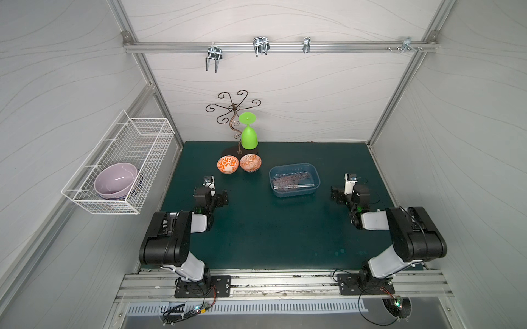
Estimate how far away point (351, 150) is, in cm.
121.4
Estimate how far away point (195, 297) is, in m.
0.723
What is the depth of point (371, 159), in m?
1.160
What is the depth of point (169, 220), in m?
0.532
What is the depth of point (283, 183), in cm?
103.5
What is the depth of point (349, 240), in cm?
86.3
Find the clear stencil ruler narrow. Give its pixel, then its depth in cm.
(279, 179), 105.0 cm
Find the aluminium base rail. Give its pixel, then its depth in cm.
(247, 285), 76.4 cm
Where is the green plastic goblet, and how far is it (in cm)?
(249, 141), 95.5 cm
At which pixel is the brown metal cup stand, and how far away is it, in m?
(222, 120), 0.873 m
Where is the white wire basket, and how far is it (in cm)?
(135, 149), 77.1 cm
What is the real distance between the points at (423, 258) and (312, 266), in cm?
42.8
